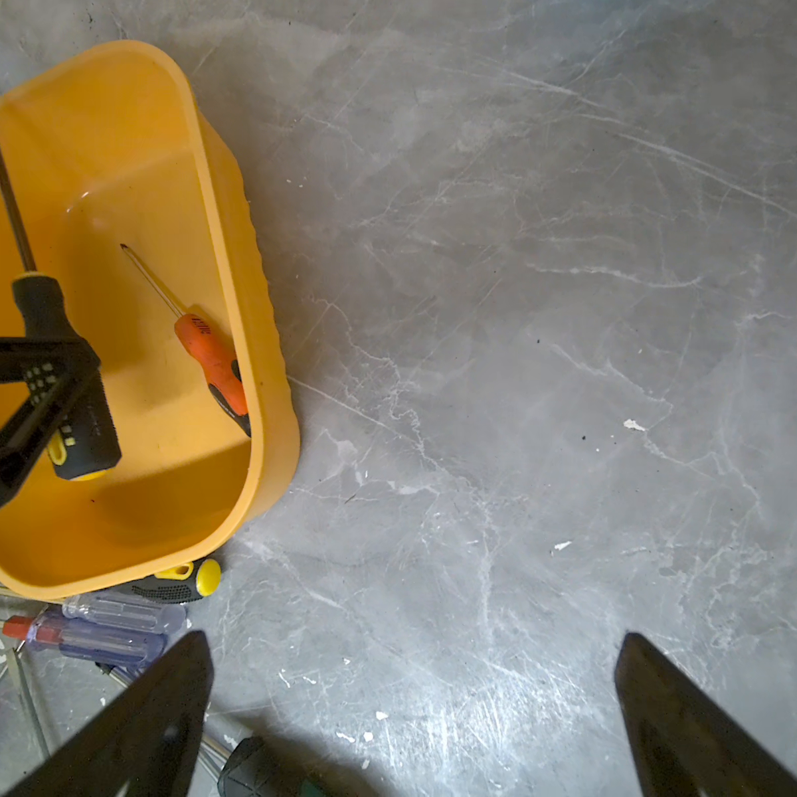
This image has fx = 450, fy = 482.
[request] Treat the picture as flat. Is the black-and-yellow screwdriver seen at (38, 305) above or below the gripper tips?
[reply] above
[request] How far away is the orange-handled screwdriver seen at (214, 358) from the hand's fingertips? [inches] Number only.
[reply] 8.0
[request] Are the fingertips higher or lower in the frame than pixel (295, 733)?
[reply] higher
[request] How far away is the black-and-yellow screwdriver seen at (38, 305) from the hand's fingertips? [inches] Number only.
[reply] 9.2
